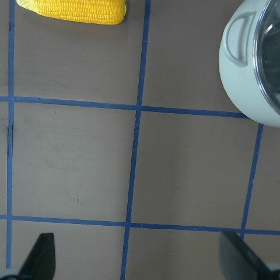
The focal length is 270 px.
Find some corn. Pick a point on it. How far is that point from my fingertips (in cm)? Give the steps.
Where the fingertips would meet: pixel (134, 237), depth ≈ 16.0 cm
Corn: pixel (77, 8), depth ≈ 44.0 cm
Ahead = object depth − fingertip depth = 44.0 − 16.0 = 28.0 cm
Right of the fingertips ≈ -7.2 cm
Down from the fingertips ≈ -27.2 cm
Total distance = √(ahead² + right² + down²) = √(28.0² + (-7.2)² + (-27.2)²) = 39.7 cm
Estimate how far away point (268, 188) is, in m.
0.545
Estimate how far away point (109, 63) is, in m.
0.497
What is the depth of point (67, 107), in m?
0.509
